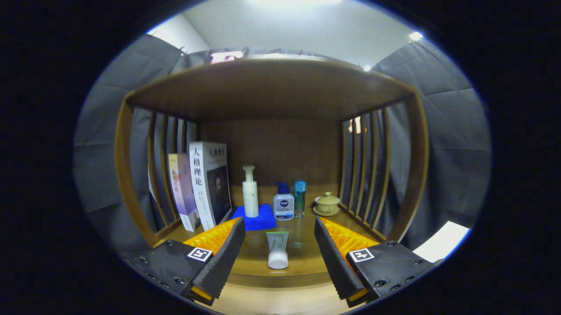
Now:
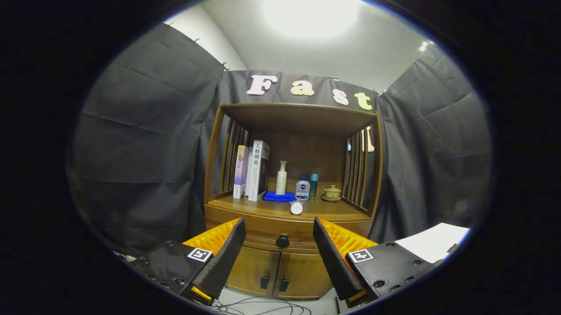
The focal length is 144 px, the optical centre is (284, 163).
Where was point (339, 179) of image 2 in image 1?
[335, 181]
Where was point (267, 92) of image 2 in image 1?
hidden
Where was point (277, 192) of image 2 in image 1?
[247, 213]
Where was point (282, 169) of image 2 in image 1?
[249, 179]
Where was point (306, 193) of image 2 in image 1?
[289, 211]
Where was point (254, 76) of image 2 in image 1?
[214, 54]
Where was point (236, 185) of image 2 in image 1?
[183, 215]
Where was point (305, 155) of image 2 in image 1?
[282, 151]
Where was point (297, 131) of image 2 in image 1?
[267, 115]
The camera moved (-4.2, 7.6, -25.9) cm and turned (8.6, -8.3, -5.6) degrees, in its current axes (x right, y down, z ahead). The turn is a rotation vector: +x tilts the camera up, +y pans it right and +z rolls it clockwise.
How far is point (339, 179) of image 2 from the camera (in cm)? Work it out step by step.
In image 1: (335, 181)
Lens distortion: small
Without the rotation = (335, 181) rotated by (-8.6, 8.3, 5.6) degrees = (359, 212)
Disparity in y = 212 - 179 = 33 px
Pixels from centre = 212 - 163 = 49 px
Depth = (focal length × move down - pixels from centre × move ahead) / disparity = (144 × 7.6 - 49 × (-25.9)) / 33 = (1094.4 - (-1269.1)) / 33 = 2363.5 / 33 = 71.6 cm
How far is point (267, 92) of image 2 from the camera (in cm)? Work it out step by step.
In image 1: hidden, so can't triangulate
Depth by eye ≈ 125.0 cm
